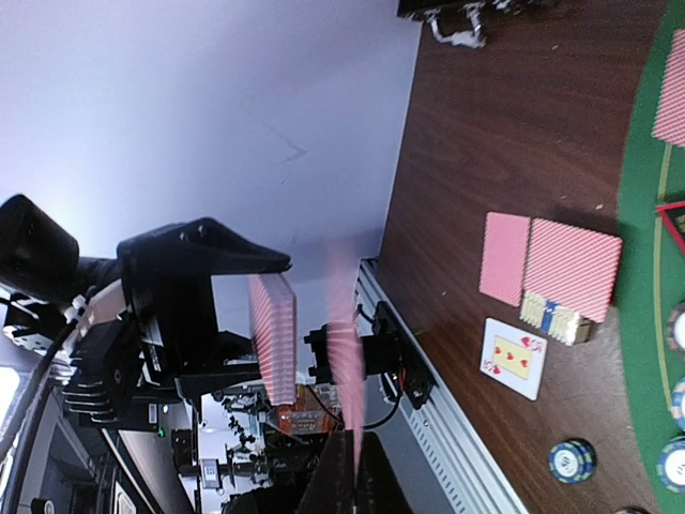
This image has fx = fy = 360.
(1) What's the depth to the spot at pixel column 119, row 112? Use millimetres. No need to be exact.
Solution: 463
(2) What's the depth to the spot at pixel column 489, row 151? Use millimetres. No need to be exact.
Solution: 362
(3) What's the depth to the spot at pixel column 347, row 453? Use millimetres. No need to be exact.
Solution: 79
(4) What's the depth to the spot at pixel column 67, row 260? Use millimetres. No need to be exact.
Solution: 199
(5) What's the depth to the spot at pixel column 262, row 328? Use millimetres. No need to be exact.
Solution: 187
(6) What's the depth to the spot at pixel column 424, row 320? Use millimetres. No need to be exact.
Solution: 503
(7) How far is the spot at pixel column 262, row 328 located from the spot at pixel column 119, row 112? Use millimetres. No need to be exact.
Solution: 492
